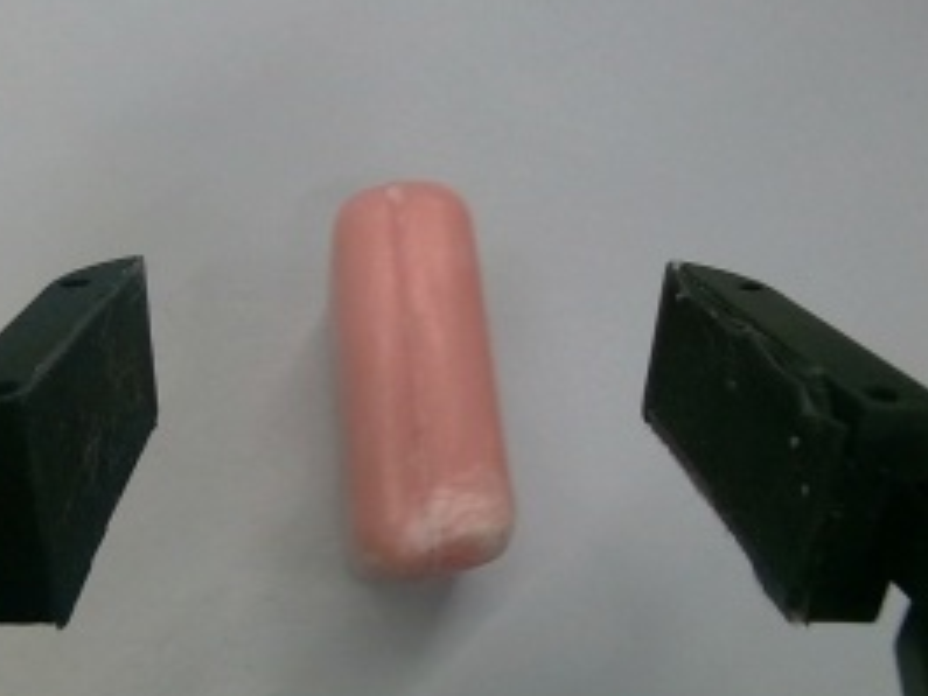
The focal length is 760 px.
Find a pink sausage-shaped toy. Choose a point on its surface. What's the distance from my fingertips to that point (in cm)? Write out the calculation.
Where the fingertips would meet: pixel (387, 296), depth ~ 10.8 cm
Pink sausage-shaped toy: pixel (418, 389), depth ~ 13.9 cm
Ahead = object depth - fingertip depth = 13.9 - 10.8 = 3.1 cm
Right of the fingertips ~ 0.7 cm
Down from the fingertips ~ 1.6 cm
Total distance = sqrt(ahead**2 + right**2 + down**2) = sqrt(3.1**2 + 0.7**2 + 1.6**2) = 3.6 cm
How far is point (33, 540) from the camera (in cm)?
7.6
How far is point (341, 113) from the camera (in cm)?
22.7
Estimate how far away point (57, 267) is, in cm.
20.5
